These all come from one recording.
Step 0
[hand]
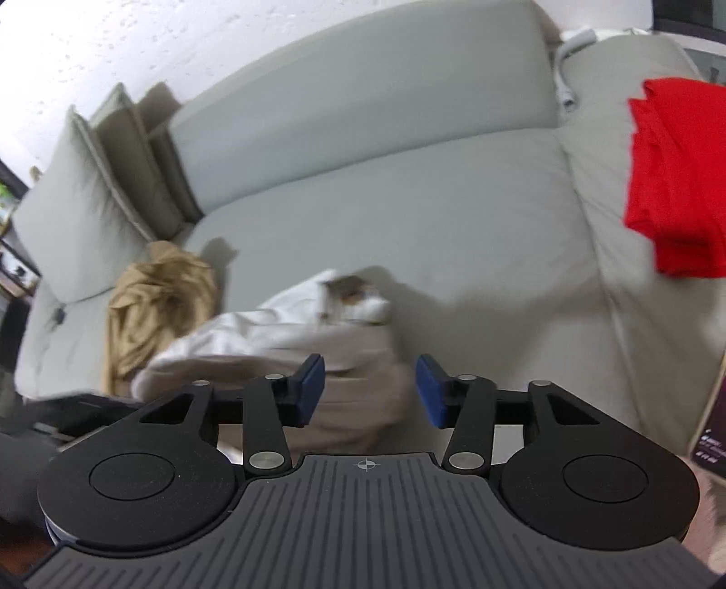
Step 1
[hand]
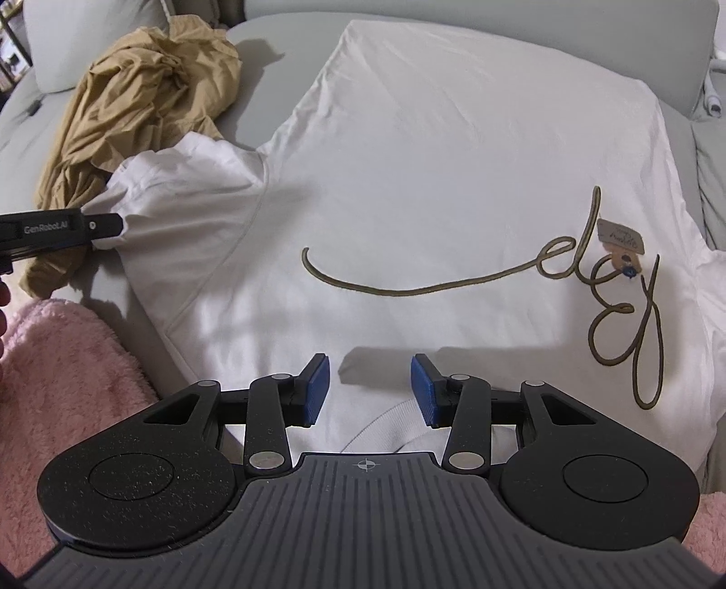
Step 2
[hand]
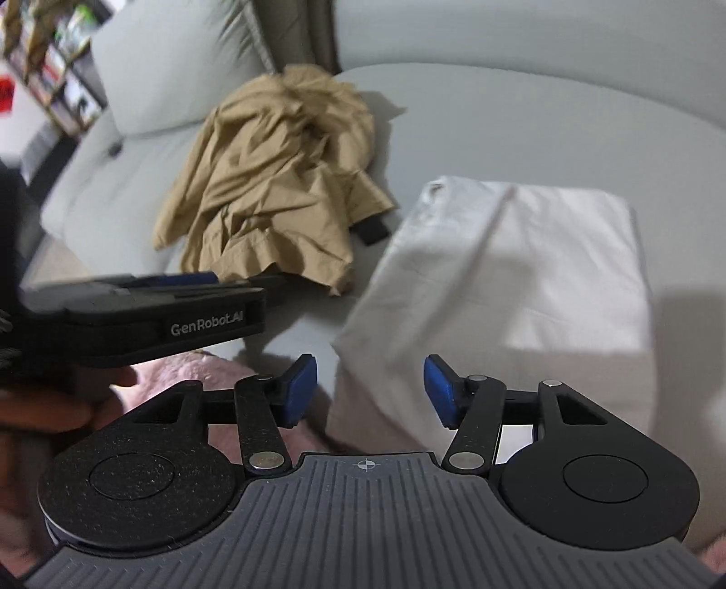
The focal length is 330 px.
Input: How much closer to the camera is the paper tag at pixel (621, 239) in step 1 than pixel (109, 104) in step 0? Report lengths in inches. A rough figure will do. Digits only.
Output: 14
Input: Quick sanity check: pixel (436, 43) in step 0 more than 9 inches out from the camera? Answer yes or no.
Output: Yes
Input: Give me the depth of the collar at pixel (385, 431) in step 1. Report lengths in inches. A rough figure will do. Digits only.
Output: 6
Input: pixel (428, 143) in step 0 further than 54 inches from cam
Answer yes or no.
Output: No
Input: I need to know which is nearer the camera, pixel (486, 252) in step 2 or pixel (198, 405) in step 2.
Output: pixel (198, 405) in step 2
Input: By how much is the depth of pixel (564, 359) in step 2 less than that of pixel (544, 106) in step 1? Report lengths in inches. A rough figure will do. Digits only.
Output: 3
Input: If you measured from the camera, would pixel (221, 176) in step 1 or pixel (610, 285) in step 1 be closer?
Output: pixel (610, 285) in step 1
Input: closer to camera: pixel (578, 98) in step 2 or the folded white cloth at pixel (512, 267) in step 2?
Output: folded white cloth at pixel (512, 267) in step 2
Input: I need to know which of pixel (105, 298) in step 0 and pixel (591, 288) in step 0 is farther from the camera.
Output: pixel (105, 298) in step 0
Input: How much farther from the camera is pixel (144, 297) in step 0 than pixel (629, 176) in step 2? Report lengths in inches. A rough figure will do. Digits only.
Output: 7
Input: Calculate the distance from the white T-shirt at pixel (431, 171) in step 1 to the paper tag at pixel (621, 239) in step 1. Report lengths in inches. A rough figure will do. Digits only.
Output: 6
